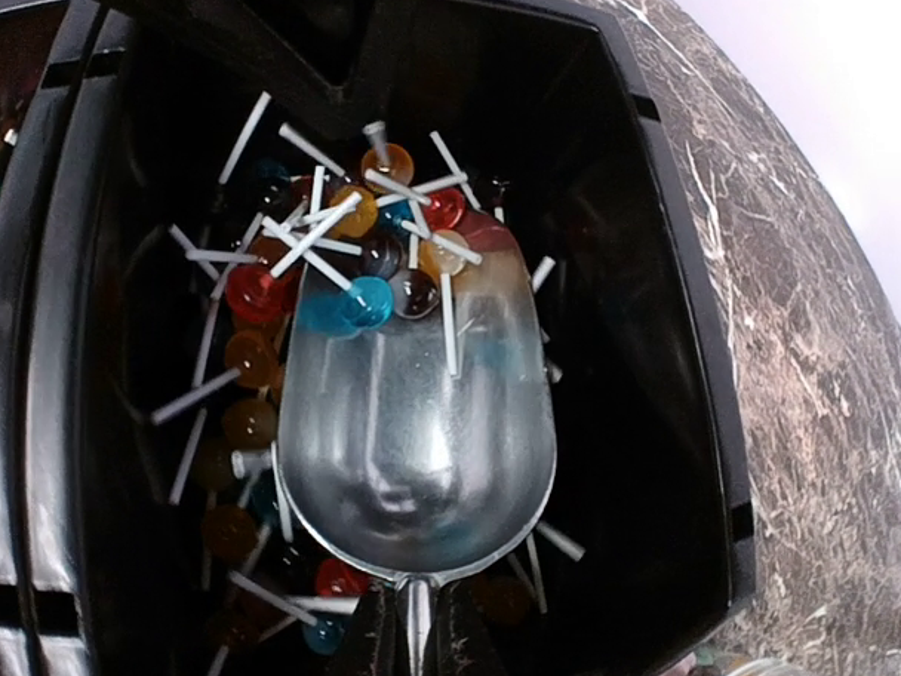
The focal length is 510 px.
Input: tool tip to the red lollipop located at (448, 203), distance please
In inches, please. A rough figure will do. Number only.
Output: 4
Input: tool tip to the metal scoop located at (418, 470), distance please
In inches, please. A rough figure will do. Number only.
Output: 1
